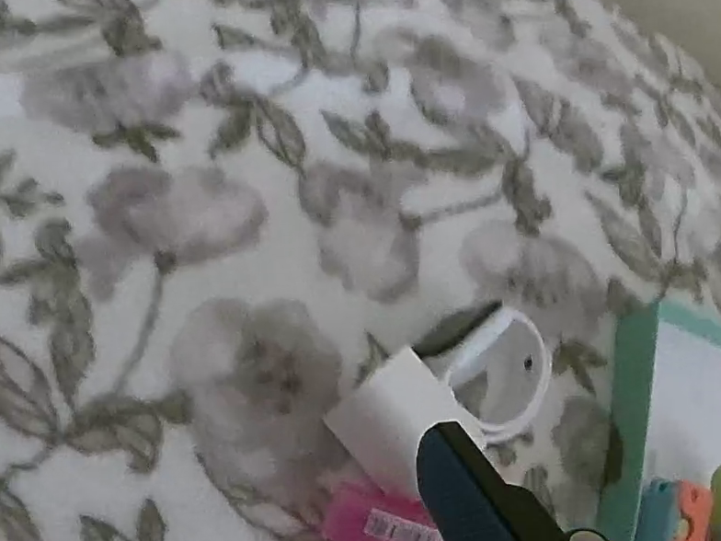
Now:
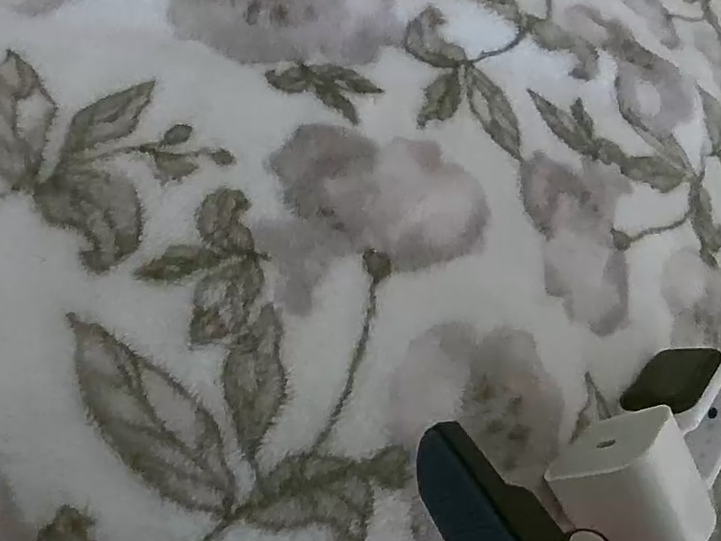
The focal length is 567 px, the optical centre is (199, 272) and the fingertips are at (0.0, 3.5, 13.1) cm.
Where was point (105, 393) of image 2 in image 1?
out of view
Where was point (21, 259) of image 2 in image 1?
out of view
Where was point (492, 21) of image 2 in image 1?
[278, 64]
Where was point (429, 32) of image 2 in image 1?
[221, 83]
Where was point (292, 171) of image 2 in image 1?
[104, 202]
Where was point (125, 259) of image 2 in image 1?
out of view
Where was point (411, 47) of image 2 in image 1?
[209, 96]
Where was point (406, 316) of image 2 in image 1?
[186, 296]
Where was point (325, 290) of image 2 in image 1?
[123, 282]
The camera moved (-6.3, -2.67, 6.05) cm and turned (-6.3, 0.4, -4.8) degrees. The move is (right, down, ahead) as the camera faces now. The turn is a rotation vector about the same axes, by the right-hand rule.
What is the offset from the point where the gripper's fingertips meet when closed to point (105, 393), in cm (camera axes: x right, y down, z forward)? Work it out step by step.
Match in image 1: out of view, so can't triangulate
Depth ≈ 13.6 cm
Right of the camera = (x - centre x) × depth / focal length = (105 - 199) × 13.6 / 567 = -2.3 cm
Down from the camera = (y - centre y) × depth / focal length = (393 - 272) × 13.6 / 567 = 2.9 cm
From the fingertips = (right, down, depth) - fingertips = (-2.3, 2.9, 13.6) - (0.0, 3.5, 13.1) = (-2.3, -0.6, 0.5) cm
Between the fingers? maybe
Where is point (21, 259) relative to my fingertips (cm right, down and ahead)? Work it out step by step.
Match in image 1: out of view, so can't triangulate
Depth ≈ 14.4 cm
Right of the camera ≈ -4.7 cm
Down from the camera ≈ -0.3 cm
From the fingertips = (right, down, depth) - fingertips = (-4.7, -0.3, 14.4) - (0.0, 3.5, 13.1) = (-4.7, -3.8, 1.3) cm
Between the fingers? no
